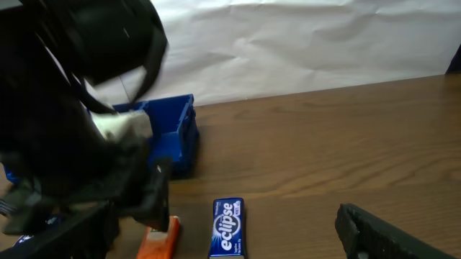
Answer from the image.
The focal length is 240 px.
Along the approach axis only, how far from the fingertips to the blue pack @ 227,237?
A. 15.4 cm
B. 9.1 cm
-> B
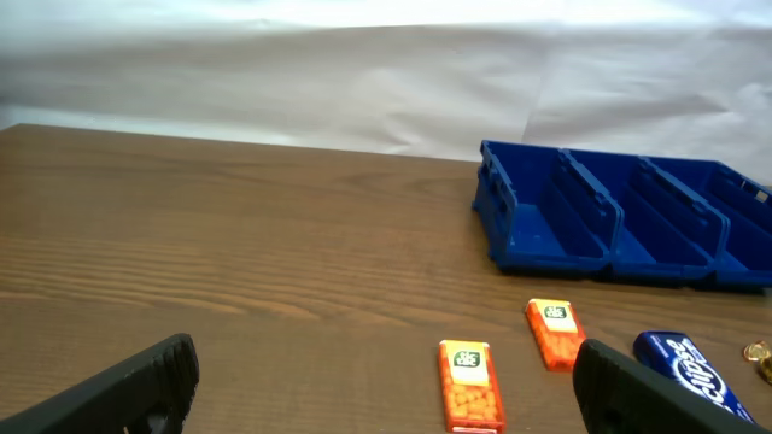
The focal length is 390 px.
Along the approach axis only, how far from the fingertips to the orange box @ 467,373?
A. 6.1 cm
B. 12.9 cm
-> B
